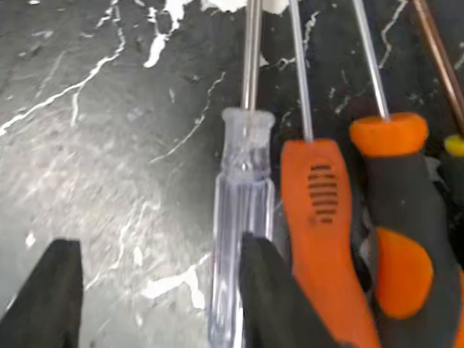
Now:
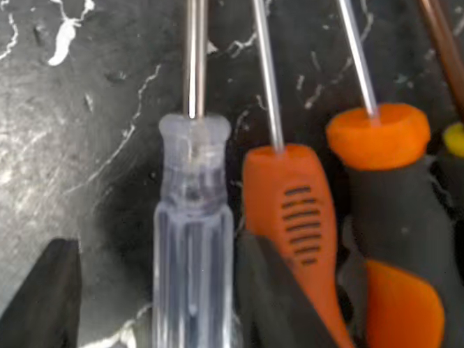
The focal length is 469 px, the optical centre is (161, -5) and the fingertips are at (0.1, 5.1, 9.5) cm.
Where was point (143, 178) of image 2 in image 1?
[210, 155]
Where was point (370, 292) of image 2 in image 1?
[380, 251]
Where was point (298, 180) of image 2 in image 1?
[321, 161]
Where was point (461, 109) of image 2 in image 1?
[457, 120]
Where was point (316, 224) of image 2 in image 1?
[333, 194]
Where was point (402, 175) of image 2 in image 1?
[404, 162]
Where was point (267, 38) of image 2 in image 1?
[303, 56]
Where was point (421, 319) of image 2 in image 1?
[415, 272]
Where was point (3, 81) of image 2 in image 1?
[112, 76]
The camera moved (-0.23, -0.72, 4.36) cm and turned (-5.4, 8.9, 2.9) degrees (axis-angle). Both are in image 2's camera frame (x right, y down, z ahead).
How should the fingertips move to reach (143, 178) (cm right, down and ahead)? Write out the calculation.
Same point in image 1: (210, 155)
Lens distortion: small
Corrected for the turn = (210, 155) rotated by (5.4, -8.9, -2.9) degrees = (143, 106)
Disparity in y = 106 - 178 = -72 px
Pixels from centre = 106 - (-5) = 111 px
Depth = (focal length * move down - pixels from centre * move ahead) / disparity = (469 * (-0.72) - 111 * 4.36) / (-72) = (-337.68 - 483.96) / (-72) = -821.64 / (-72) = 11.4 cm
Right of the camera: about -0.4 cm
Down from the camera: about 4.1 cm
Offset = (right, down, depth) - fingertips = (-0.4, 4.1, 11.4) - (0.1, 5.1, 9.5) = (-0.5, -1.0, 1.9) cm
Between the fingers? no
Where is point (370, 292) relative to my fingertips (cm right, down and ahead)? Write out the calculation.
Same point in image 1: (380, 251)
Lens distortion: small
Corrected for the turn = (380, 251) rotated by (5.4, -8.9, -2.9) degrees = (300, 175)
Disparity in y = 175 - 292 = -117 px
Pixels from centre = 175 - (-5) = 180 px
Depth = (focal length * move down - pixels from centre * move ahead) / disparity = (469 * (-0.72) - 180 * 4.36) / (-117) = (-337.68 - 784.8) / (-117) = -1122.48 / (-117) = 9.6 cm
Right of the camera: about 4.3 cm
Down from the camera: about 5.7 cm
Offset = (right, down, depth) - fingertips = (4.3, 5.7, 9.6) - (0.1, 5.1, 9.5) = (4.2, 0.6, 0.1) cm
Between the fingers? maybe
